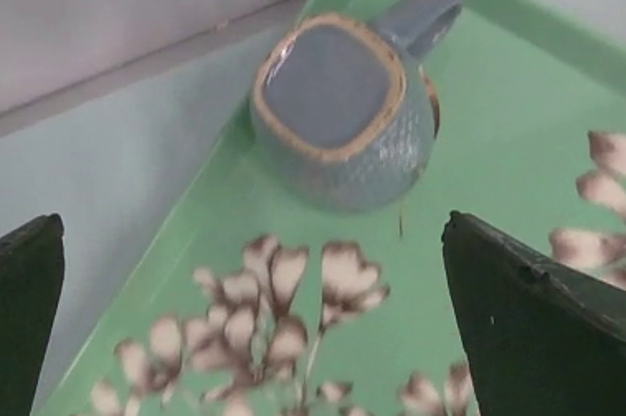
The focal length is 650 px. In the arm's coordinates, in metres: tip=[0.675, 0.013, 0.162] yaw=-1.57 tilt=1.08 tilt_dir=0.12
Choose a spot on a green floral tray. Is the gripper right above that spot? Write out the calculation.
Green floral tray: at (268, 390)
Spot straight below the gripper: (325, 250)
Offset right in the picture ≈ -0.026 m
Offset up in the picture ≈ -0.058 m
Picture right, in the arm's axes = (cos(yaw), sin(yaw)) = (cos(-1.57), sin(-1.57)) = (0.001, -1.000)
Picture up, in the arm's axes = (-sin(yaw), cos(yaw)) = (1.000, 0.001)
Move = offset right × picture right + offset up × picture up = -0.026 × (0.001, -1.000) + (-0.058) × (1.000, 0.001) = (-0.058, 0.026) m
New position = tip + move = (0.675, 0.013) + (-0.058, 0.026) = (0.617, 0.039) m
Distance to move = √((-0.058)² + 0.026²) = 0.064 m
Lined up (within 0.02 m)? 0.064 ≥ 0.02, so no
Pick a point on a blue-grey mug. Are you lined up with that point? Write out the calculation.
Blue-grey mug: at (346, 121)
Spot straight below the gripper: (325, 250)
Offset right in the picture ≈ 0.018 m
Offset up in the picture ≈ 0.035 m
Picture right, in the arm's axes = (cos(yaw), sin(yaw)) = (cos(-1.57), sin(-1.57)) = (0.001, -1.000)
Picture up, in the arm's axes = (-sin(yaw), cos(yaw)) = (1.000, 0.001)
Move = offset right × picture right + offset up × picture up = 0.018 × (0.001, -1.000) + 0.035 × (1.000, 0.001) = (0.035, -0.018) m
New position = tip + move = (0.675, 0.013) + (0.035, -0.018) = (0.710, -0.005) m
Distance to move = √(0.035² + (-0.018)²) = 0.039 m
Lined up (within 0.02 m)? 0.039 ≥ 0.02, so no
